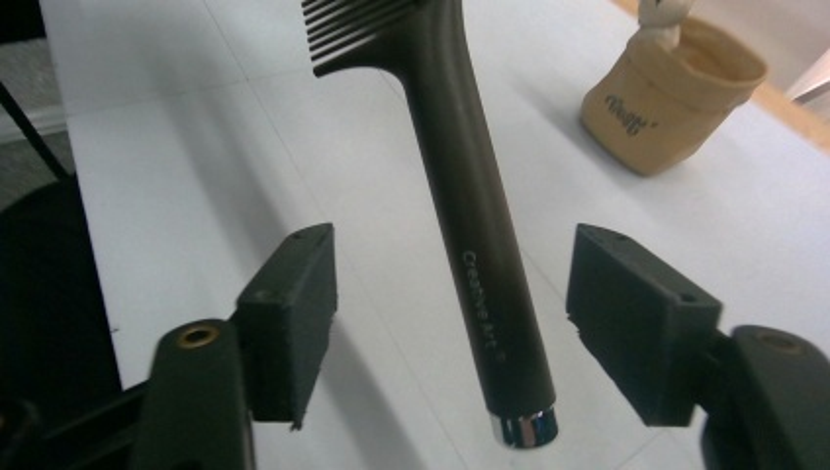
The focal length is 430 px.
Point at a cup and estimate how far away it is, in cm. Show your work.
Location: (676, 94)
Edge pixels: (626, 47), (711, 131)
Span in the image = sqrt((711 - 626)**2 + (131 - 47)**2) = 120 px
Physical span ~ 7.4 cm
Distance = focal length * physical span / span in the image = 430 * 7.4 / 120 = 26.5 cm
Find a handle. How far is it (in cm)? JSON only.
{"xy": [470, 196], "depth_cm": 8.1}
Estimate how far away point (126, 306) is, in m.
0.19
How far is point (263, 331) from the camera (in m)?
0.07
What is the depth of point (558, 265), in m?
0.24
